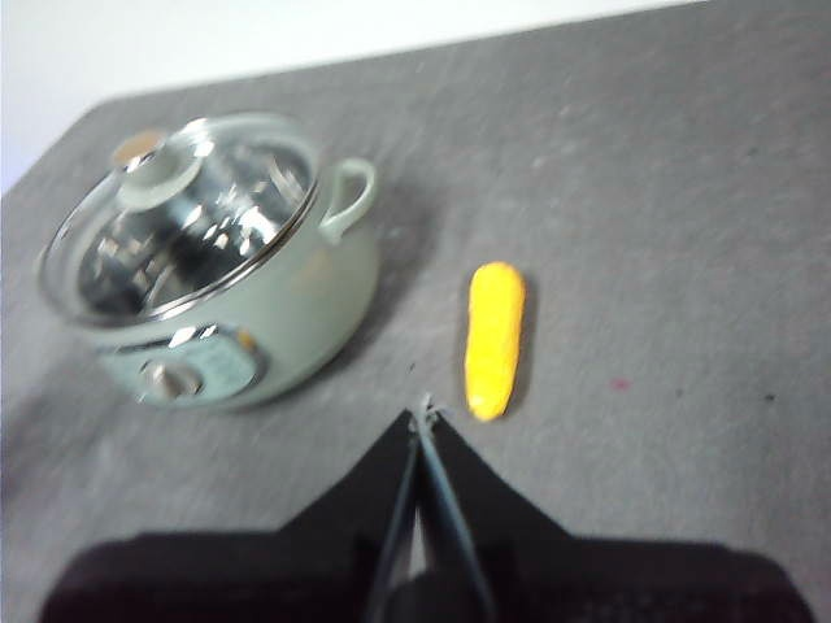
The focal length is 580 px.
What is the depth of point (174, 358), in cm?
40.5
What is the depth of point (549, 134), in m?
0.60
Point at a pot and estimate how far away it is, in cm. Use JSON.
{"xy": [234, 312], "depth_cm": 39.6}
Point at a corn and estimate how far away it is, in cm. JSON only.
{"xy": [495, 339], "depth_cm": 42.1}
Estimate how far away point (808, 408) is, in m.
0.36
